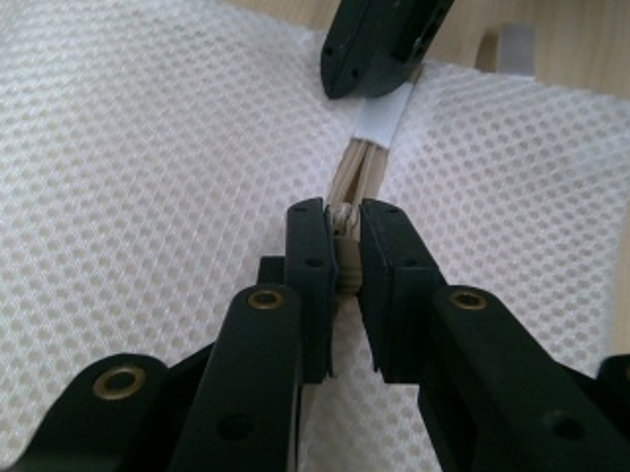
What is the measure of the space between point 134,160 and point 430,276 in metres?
0.09

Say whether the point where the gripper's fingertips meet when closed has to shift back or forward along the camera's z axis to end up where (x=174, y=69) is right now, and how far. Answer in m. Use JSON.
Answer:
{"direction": "forward", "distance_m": 0.019}

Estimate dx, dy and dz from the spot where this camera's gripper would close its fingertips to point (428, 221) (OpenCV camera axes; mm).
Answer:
(23, -6, 11)

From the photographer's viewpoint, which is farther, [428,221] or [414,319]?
[428,221]

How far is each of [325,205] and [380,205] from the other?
2.7 cm

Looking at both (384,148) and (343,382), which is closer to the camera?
(343,382)

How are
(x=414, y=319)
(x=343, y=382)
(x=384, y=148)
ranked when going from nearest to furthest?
(x=414, y=319), (x=343, y=382), (x=384, y=148)

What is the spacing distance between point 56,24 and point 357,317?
0.416ft

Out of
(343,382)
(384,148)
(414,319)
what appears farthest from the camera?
(384,148)

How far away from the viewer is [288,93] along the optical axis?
0.13 metres

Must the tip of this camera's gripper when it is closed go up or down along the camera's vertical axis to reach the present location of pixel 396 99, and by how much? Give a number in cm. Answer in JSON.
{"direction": "up", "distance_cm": 4.4}

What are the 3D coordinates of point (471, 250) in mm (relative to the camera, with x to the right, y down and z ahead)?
(45, 4, 122)

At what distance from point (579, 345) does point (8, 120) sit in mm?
173

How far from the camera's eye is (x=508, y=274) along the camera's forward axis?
12.1cm

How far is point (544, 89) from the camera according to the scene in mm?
129

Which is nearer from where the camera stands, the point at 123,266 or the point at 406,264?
the point at 406,264

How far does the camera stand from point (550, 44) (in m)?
0.15

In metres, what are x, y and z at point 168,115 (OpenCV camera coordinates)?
(-0.043, -0.036, 0.126)

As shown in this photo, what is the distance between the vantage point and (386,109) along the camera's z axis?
131 mm

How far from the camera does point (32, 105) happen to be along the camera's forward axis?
0.12 m

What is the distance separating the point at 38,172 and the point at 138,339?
0.181 feet

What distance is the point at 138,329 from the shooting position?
0.11m

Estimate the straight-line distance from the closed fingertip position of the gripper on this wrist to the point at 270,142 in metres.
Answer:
0.04

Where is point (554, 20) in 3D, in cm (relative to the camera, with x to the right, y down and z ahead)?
(8.8, -8.0, 15.7)

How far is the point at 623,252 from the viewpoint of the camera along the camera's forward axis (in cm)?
13.2

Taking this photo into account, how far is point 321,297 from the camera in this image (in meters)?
0.07

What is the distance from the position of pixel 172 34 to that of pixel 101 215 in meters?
0.06
